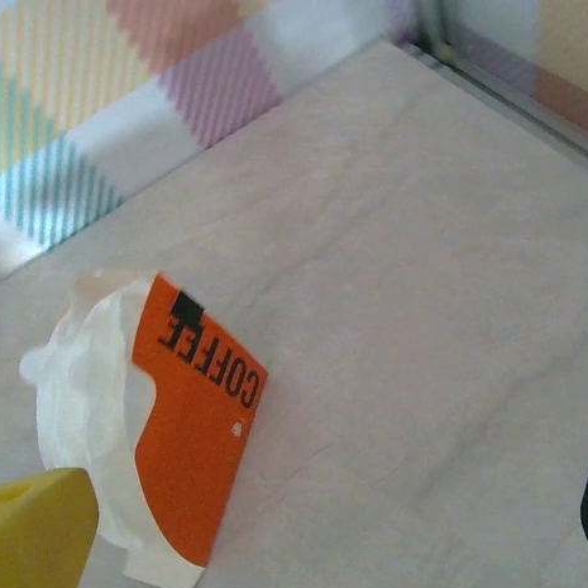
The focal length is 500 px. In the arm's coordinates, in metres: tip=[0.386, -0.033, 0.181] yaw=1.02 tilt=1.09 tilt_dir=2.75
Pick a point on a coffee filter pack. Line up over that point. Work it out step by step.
Coffee filter pack: at (192, 436)
Spot straight below the gripper: (448, 585)
Gap right in the picture ≈ -0.111 m
Gap up in the picture ≈ 0.063 m
Picture right, in the arm's axes = (cos(yaw), sin(yaw)) = (cos(1.02), sin(1.02)) = (0.523, 0.852)
Picture up, in the arm's axes = (-sin(yaw), cos(yaw)) = (-0.852, 0.523)
Move = gap right * picture right + gap up * picture up = -0.111 * (0.523, 0.852) + 0.063 * (-0.852, 0.523) = (-0.112, -0.062) m
Goal = tip + move = (0.386, -0.033) + (-0.112, -0.062) = (0.274, -0.095) m
Length of the move = sqrt((-0.112)^2 + (-0.062)^2) = 0.128 m
Lined up to begin with (within 0.02 m)? 0.128 >= 0.02, so no
